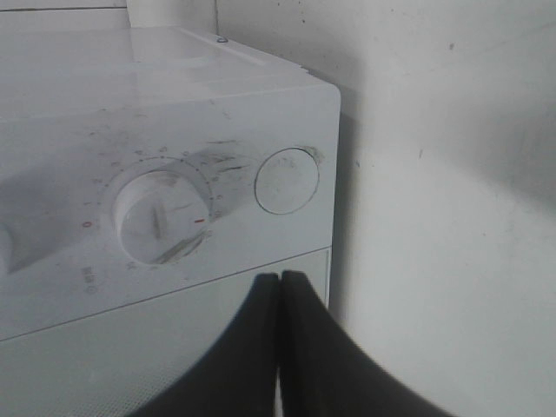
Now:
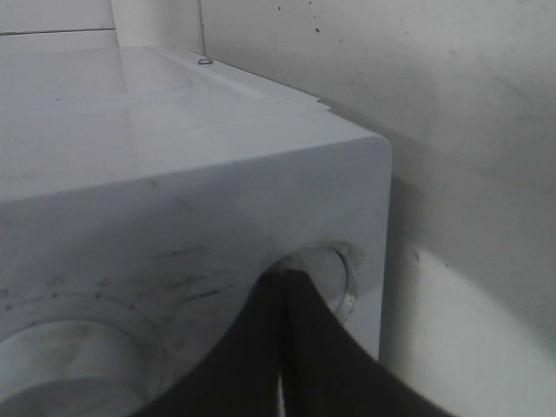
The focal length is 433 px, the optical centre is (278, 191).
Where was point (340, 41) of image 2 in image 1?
[317, 29]
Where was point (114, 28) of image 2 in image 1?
[125, 6]
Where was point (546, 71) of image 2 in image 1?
[413, 50]
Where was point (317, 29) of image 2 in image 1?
[303, 21]
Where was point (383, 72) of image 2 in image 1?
[341, 50]
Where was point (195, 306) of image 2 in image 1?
[228, 174]
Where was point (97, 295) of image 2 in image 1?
[181, 160]
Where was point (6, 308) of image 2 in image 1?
[140, 161]
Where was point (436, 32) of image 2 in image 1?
[368, 27]
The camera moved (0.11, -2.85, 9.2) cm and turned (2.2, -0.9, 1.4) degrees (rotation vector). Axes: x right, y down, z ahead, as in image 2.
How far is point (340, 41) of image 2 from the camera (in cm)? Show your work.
Match in image 1: (317, 29)
Lens distortion: small
Without the rotation = (317, 29) rotated by (-2.2, 0.9, -1.4) degrees = (320, 47)
Shift in x = 320 - 340 = -20 px
Pixels from centre = 320 - 278 = 42 px
Depth = (focal length × move right - pixels from centre × move ahead) / shift = (433 × 0.11 - 42 × 9.2) / (-20) = (47.63 - 386.4) / (-20) = -338.77 / (-20) = 16.9 cm
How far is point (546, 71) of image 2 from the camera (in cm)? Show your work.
Match in image 1: (413, 50)
Lens distortion: small
Without the rotation = (413, 50) rotated by (-2.2, 0.9, -1.4) degrees = (416, 64)
Shift in x = 416 - 546 = -130 px
Pixels from centre = 416 - 278 = 138 px
Depth = (focal length × move right - pixels from centre × move ahead) / shift = (433 × 0.11 - 138 × 9.2) / (-130) = (47.63 - 1269.6) / (-130) = -1221.97 / (-130) = 9.4 cm
